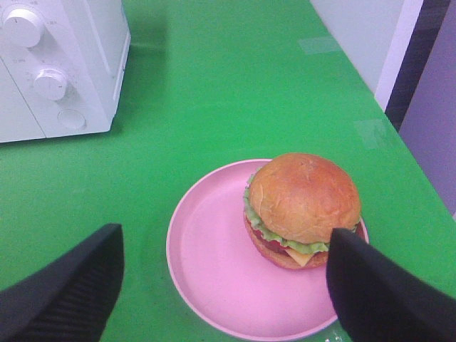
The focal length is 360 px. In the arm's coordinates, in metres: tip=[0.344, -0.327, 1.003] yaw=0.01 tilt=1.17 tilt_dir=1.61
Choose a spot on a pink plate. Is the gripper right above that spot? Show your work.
Pink plate: at (210, 273)
Where the gripper would land: below the image
Offset right in the image ≈ -0.025 m
Offset up in the image ≈ 0.117 m
Image right, in the arm's axes = (cos(yaw), sin(yaw)) = (cos(0.01), sin(0.01)) = (1.000, 0.010)
Image up, in the arm's axes = (-sin(yaw), cos(yaw)) = (-0.010, 1.000)
Move = offset right * image right + offset up * image up = -0.025 * (1.000, 0.010) + 0.117 * (-0.010, 1.000) = (-0.026, 0.117) m
Goal = tip + move = (0.344, -0.327) + (-0.026, 0.117) = (0.318, -0.210) m
Length of the move = sqrt((-0.026)^2 + 0.117^2) = 0.120 m
Lined up (within 0.02 m)? 0.120 >= 0.02, so no
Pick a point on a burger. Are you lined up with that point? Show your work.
Burger: at (303, 206)
Where the gripper would land: below the image
Offset right in the image ≈ 0.061 m
Offset up in the image ≈ 0.127 m
Image right, in the arm's axes = (cos(yaw), sin(yaw)) = (cos(0.01), sin(0.01)) = (1.000, 0.010)
Image up, in the arm's axes = (-sin(yaw), cos(yaw)) = (-0.010, 1.000)
Move = offset right * image right + offset up * image up = 0.061 * (1.000, 0.010) + 0.127 * (-0.010, 1.000) = (0.060, 0.128) m
Goal = tip + move = (0.344, -0.327) + (0.060, 0.128) = (0.404, -0.199) m
Length of the move = sqrt(0.060^2 + 0.128^2) = 0.141 m
Lined up (within 0.02 m)? 0.141 >= 0.02, so no
